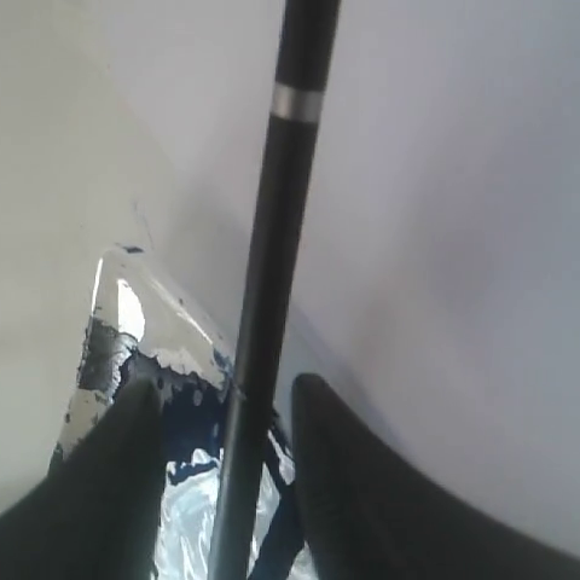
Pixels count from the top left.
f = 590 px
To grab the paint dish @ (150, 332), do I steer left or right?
left

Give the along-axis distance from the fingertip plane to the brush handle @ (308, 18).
0.9 centimeters

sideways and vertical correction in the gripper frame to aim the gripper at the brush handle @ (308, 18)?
1.5 centimeters right; 7.7 centimeters up

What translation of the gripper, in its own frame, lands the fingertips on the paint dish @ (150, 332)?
2.6 centimeters left; 3.8 centimeters down; 12.0 centimeters forward

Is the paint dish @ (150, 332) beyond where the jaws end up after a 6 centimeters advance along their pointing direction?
yep

